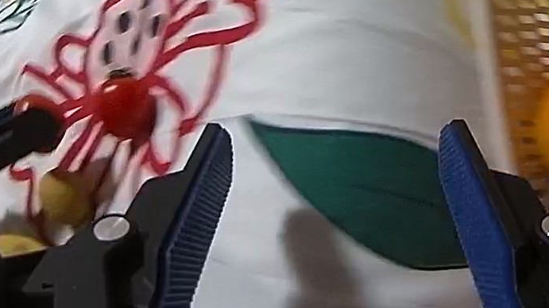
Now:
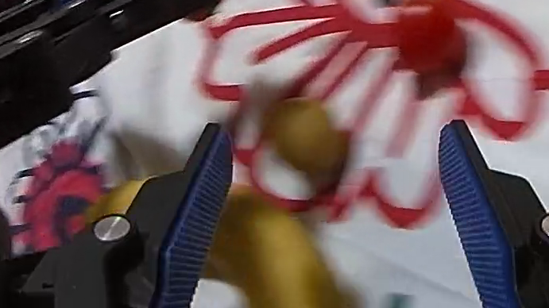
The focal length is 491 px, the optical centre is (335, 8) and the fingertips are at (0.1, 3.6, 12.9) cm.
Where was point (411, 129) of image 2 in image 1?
[122, 181]
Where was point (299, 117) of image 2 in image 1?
[55, 183]
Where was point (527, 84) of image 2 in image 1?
[177, 132]
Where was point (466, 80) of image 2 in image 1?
[152, 137]
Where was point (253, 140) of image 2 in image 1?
[39, 207]
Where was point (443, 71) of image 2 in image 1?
[140, 133]
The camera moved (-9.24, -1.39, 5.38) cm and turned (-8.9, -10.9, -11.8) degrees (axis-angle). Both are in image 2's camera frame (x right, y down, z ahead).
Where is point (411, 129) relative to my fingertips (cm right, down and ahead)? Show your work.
Match in image 1: (122, 181)
Lens distortion: too large to triangulate
Depth ≈ 16.4 cm
Right of the camera ≈ 2.6 cm
Down from the camera ≈ 4.2 cm
Offset = (right, down, depth) - fingertips = (2.6, 4.2, 16.4) - (0.1, 3.6, 12.9) = (2.5, 0.6, 3.5) cm
Between the fingers? no
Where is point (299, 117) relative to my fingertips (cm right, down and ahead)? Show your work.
Match in image 1: (55, 183)
Lens distortion: too large to triangulate
Depth ≈ 17.5 cm
Right of the camera = (x - centre x) × depth / focal length = (299 - 335) × 17.5 / 491 = -1.3 cm
Down from the camera = (y - centre y) × depth / focal length = (117 - 8) × 17.5 / 491 = 3.9 cm
Offset = (right, down, depth) - fingertips = (-1.3, 3.9, 17.5) - (0.1, 3.6, 12.9) = (-1.4, 0.3, 4.6) cm
Between the fingers? no
